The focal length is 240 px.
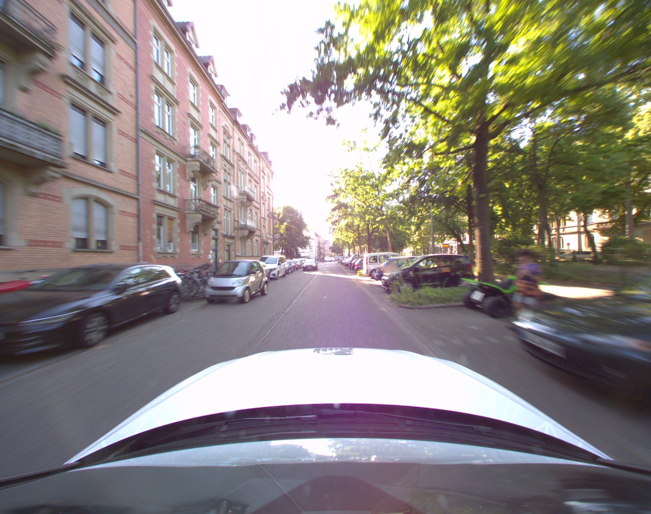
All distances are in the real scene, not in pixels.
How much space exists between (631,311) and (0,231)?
563 inches

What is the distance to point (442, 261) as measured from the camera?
975 centimetres

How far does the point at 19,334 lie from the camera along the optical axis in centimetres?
373

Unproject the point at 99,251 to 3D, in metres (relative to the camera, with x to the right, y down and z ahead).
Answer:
(-9.90, -0.19, 10.45)

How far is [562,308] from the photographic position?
299 cm

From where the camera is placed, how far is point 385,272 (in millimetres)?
10374

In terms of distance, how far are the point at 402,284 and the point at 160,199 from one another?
14524 millimetres

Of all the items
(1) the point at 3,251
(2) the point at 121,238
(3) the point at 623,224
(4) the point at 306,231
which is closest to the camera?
(1) the point at 3,251

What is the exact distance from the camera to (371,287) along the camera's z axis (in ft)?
39.8

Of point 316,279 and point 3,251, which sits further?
point 316,279

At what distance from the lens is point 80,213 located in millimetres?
9985

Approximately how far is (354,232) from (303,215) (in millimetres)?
16412

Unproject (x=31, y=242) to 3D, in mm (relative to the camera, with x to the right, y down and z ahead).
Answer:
(-9975, -448, 8128)

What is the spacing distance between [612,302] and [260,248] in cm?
3389

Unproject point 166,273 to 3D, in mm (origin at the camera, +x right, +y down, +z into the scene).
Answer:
(-4731, 505, 7066)

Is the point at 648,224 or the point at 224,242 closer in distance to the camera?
the point at 224,242

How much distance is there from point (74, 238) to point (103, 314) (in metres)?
7.52

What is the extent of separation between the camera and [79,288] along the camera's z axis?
485 cm

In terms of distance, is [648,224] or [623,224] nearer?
[623,224]

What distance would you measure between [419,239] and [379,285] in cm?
5824

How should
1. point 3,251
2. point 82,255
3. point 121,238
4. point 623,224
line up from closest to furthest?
point 3,251, point 82,255, point 121,238, point 623,224

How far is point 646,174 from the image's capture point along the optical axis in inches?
1018

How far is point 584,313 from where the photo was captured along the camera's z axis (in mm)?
2706
